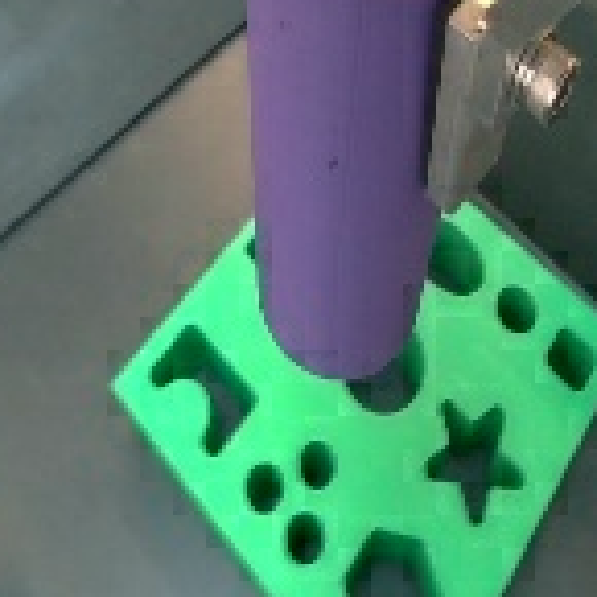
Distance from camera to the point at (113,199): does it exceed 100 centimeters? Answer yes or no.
No.
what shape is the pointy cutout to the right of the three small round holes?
It's a five-pointed star.
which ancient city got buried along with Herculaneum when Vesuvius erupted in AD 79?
Pompeii was buried in that eruption.
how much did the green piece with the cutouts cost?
Can't tell its price from a photo.
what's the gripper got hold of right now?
a purple rod with a rounded end
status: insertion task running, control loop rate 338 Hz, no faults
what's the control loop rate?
338 Hz
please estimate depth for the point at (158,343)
41.0 centimeters.
